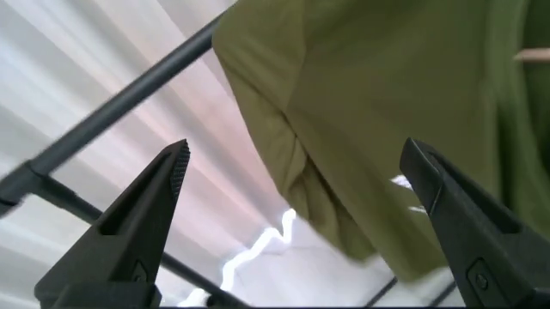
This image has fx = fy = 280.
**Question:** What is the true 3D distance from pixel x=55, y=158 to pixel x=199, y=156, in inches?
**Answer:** 30.2 in

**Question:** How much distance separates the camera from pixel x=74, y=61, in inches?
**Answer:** 30.9 in

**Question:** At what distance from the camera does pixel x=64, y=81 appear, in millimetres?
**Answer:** 794 mm

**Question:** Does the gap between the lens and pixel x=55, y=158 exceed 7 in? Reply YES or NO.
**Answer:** YES

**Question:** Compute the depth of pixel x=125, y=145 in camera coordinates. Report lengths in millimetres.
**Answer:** 952 mm

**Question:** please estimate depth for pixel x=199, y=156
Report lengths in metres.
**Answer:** 1.088 m

